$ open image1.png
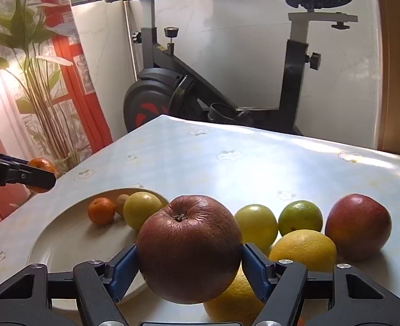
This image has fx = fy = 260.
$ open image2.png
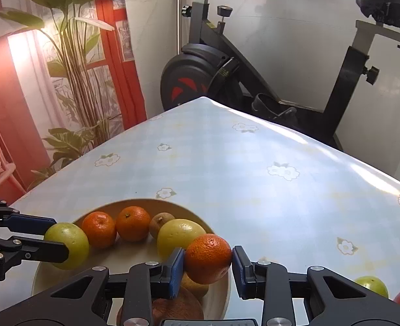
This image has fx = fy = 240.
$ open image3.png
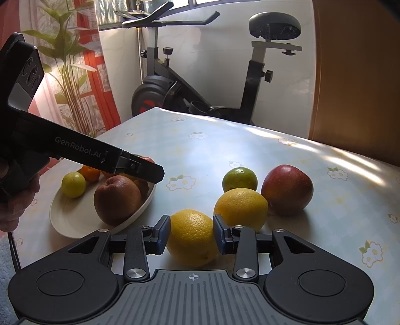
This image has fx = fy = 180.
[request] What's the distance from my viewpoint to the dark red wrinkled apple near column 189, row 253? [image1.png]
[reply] 112 mm
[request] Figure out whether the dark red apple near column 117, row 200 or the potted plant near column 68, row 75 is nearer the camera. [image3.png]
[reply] The dark red apple
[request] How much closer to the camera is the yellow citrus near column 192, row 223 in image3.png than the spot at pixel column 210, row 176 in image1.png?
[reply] 234 mm
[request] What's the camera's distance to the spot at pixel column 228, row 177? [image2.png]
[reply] 327 mm
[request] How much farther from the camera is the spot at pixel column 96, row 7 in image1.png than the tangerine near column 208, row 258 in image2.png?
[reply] 1012 mm
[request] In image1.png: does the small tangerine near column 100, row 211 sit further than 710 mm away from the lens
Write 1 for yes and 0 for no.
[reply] 0
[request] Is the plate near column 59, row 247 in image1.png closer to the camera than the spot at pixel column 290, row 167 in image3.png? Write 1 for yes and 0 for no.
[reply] 0
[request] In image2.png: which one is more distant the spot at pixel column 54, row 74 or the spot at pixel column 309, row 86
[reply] The spot at pixel column 309, row 86
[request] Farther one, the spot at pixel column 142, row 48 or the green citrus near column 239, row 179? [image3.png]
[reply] The spot at pixel column 142, row 48
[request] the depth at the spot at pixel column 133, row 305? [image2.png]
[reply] 63 mm
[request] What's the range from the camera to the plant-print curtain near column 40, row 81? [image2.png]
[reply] 557 mm
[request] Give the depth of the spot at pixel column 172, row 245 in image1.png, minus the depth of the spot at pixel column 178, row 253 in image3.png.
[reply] -51 mm
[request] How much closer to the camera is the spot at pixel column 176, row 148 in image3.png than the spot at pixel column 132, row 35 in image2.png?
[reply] 651 mm
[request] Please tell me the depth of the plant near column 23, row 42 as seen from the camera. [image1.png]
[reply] 635 mm
